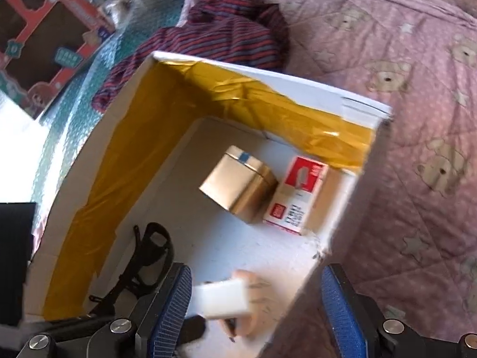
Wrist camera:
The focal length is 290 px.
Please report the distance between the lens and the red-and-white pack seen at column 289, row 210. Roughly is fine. 26 centimetres or so.
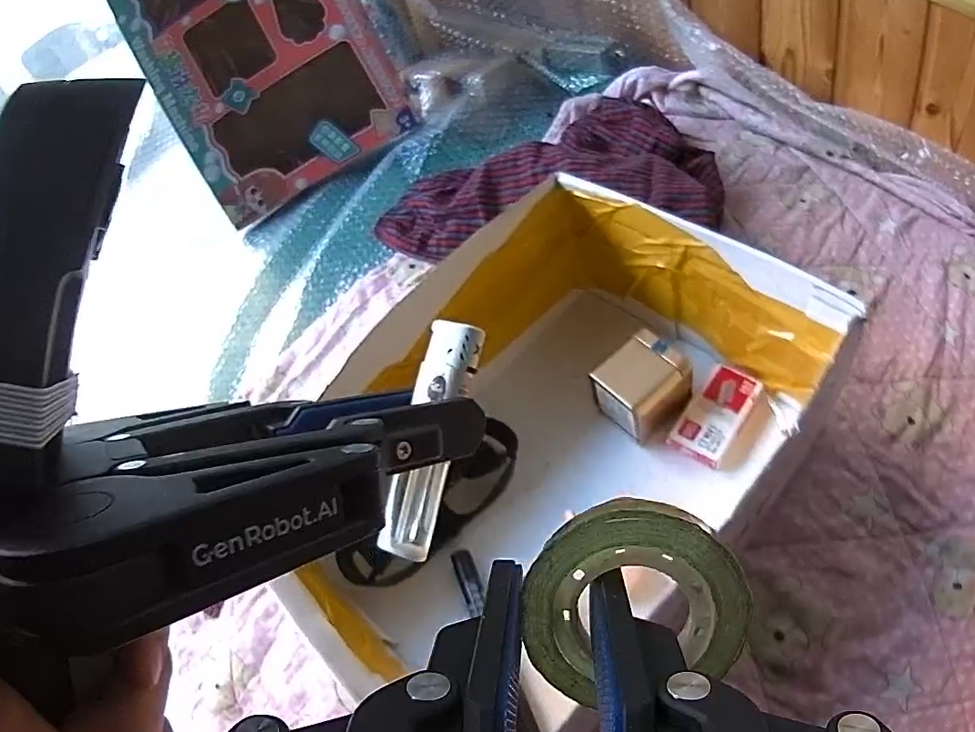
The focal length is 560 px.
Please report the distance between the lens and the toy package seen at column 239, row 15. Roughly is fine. 48 centimetres or so.
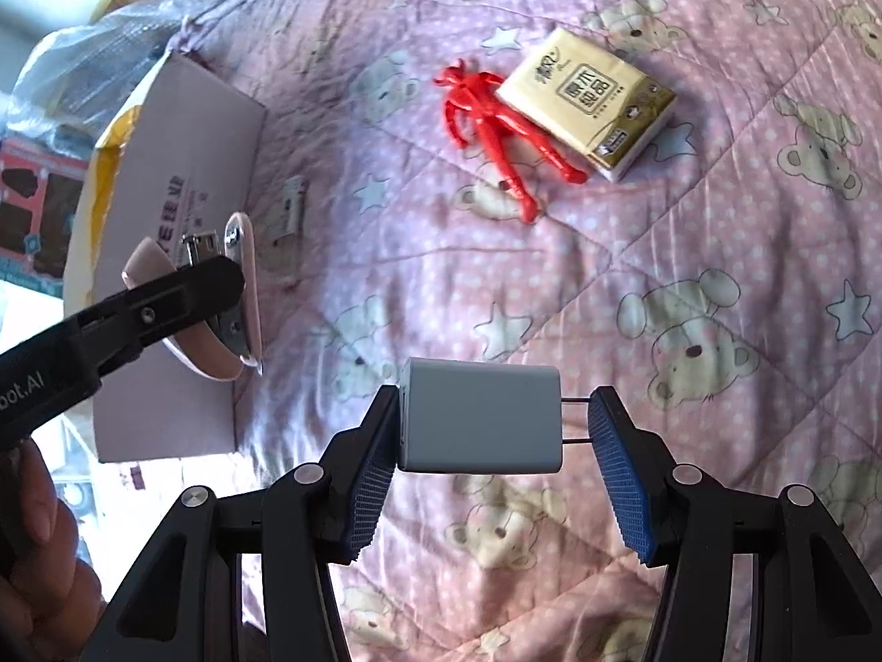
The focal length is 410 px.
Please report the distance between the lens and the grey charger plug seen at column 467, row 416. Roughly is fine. 10 centimetres or so.
